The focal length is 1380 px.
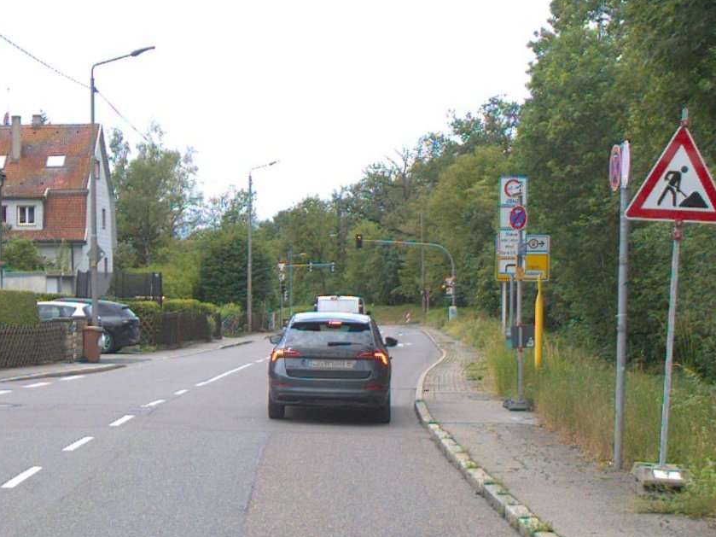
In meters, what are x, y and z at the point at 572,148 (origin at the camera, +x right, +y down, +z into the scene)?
(7.10, -3.81, 46.88)

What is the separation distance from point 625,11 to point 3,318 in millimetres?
18374

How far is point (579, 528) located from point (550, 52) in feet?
131

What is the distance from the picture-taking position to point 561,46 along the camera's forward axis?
4770 centimetres

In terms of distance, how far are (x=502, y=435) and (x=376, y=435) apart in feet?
5.75

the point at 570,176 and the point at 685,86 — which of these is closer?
the point at 685,86

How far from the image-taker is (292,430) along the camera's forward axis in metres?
17.4

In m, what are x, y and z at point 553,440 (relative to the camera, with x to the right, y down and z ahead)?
(2.18, 1.85, 15.67)

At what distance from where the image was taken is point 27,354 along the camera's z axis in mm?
31755

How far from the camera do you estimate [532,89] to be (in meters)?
47.0

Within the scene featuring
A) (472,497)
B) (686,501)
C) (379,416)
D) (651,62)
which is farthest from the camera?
(379,416)

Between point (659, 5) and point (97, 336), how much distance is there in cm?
2194

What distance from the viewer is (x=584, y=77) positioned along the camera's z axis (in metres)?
43.9

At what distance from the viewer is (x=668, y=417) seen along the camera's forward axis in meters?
11.9

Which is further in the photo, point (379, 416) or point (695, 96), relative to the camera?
point (379, 416)

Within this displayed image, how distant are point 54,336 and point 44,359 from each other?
902 millimetres

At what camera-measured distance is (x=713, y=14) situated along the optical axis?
16778mm

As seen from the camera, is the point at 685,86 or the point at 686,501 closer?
the point at 686,501

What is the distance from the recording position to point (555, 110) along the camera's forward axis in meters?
44.2

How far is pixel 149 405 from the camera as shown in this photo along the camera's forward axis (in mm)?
20910

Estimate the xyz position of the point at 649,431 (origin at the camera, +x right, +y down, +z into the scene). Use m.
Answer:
(2.64, 1.41, 12.76)

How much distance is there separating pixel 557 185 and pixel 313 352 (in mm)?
29231

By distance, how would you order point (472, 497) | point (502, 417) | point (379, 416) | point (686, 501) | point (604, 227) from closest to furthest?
point (686, 501) → point (472, 497) → point (502, 417) → point (379, 416) → point (604, 227)
